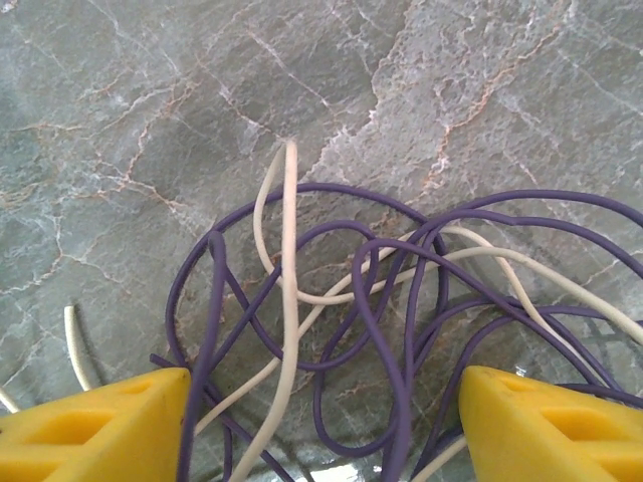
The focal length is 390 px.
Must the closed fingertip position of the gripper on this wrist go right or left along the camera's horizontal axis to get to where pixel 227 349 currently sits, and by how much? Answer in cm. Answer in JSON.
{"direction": "left", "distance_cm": 2.5}

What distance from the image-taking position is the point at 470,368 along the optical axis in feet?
0.292

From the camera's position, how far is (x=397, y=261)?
0.095 m

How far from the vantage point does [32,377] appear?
0.099 meters

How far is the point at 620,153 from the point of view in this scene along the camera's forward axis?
0.303ft

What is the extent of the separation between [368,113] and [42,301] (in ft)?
0.308

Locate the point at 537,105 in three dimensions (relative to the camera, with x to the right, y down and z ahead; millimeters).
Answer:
(50, -31, 93)

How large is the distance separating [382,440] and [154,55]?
109 millimetres

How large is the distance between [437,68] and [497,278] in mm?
52

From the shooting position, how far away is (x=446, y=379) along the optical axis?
96mm

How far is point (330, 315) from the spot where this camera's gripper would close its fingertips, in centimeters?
1.6

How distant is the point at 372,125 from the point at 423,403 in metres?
0.069

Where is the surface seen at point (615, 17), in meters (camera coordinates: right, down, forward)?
(0.068, -0.052, 0.091)

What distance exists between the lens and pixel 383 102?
0.094 metres

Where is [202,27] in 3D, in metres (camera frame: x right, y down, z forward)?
(-0.030, -0.051, 0.095)

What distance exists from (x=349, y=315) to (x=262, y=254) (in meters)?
0.026

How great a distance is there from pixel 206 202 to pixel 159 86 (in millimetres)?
31

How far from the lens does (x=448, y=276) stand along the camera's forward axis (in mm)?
94

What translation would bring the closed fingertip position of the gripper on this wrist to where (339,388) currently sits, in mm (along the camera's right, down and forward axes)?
(3, 2, 3)

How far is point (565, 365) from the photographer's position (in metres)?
0.095

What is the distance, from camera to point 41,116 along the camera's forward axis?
3.81 inches

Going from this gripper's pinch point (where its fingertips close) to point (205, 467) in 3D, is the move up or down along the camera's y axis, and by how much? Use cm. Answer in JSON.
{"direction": "down", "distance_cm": 2.3}
